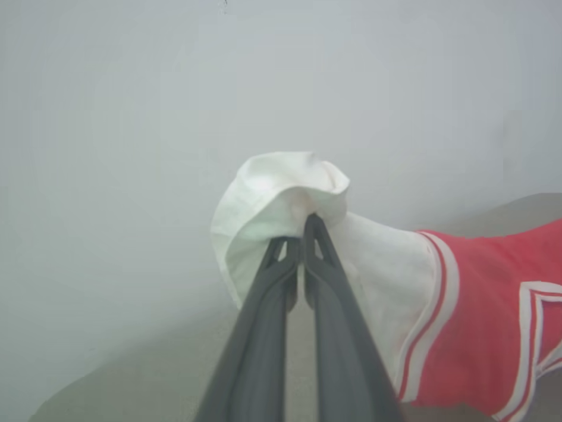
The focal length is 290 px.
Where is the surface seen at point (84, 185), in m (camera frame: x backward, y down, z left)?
(-0.538, -0.046, 0.347)

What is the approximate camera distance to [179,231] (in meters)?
0.598

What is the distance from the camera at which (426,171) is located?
66.4cm

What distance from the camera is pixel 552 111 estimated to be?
678mm

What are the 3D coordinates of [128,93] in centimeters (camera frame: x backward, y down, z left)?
(-50.5, -20.1, 25.8)

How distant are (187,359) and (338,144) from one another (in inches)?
18.68

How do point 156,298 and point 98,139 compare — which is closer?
point 98,139

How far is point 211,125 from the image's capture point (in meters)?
0.546

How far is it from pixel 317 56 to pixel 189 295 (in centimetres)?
55.6

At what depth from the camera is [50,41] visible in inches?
18.15

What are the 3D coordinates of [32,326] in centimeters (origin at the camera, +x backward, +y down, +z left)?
(-60.6, 22.9, 49.2)

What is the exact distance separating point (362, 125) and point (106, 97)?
47.5 centimetres

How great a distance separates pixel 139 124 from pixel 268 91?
0.775ft

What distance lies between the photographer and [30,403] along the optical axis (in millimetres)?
663

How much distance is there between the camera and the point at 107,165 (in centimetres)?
53.5

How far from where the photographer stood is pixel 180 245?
1.995 feet

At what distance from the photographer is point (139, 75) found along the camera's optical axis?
0.500 meters

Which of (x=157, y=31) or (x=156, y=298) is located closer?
(x=157, y=31)

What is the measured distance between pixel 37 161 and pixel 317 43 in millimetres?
534

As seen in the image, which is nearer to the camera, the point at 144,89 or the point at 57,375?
the point at 144,89

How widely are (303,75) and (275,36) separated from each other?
0.085 m
